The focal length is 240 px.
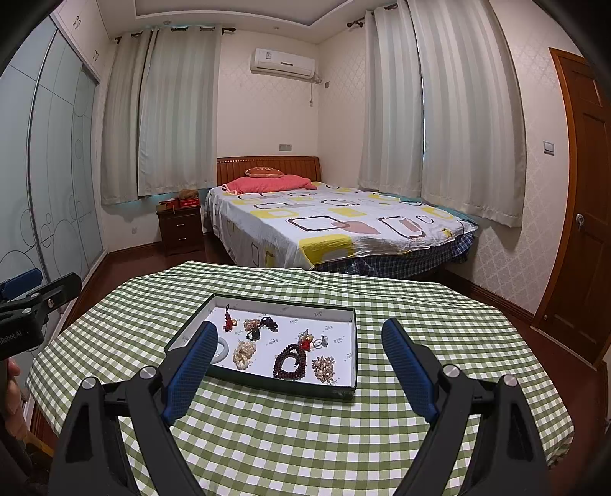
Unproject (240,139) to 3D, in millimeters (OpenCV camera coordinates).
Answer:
(-767, -1307, 2519)

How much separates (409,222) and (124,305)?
1.355 metres

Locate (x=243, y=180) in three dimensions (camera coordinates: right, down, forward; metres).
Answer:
(-0.644, -0.714, 2.339)

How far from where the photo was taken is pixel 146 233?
7.259 feet

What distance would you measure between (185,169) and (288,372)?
8.227 feet

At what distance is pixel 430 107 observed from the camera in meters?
1.457

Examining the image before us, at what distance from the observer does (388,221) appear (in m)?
1.172

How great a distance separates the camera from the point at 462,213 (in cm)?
147.5

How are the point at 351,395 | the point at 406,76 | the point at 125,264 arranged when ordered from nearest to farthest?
1. the point at 351,395
2. the point at 406,76
3. the point at 125,264

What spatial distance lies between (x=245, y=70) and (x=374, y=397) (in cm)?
322.0

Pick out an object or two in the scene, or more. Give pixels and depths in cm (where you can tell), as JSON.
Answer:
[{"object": "tray", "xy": [346, 386]}, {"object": "checked table", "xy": [305, 439], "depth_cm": 23.2}]

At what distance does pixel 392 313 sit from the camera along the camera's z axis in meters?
0.510

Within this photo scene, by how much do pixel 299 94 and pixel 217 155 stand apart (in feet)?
4.573

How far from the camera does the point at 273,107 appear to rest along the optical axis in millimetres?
2587

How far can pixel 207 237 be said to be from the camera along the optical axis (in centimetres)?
249.3

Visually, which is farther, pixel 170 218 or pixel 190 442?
pixel 170 218

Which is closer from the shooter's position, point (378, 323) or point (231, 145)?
point (378, 323)

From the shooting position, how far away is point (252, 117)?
2503 millimetres
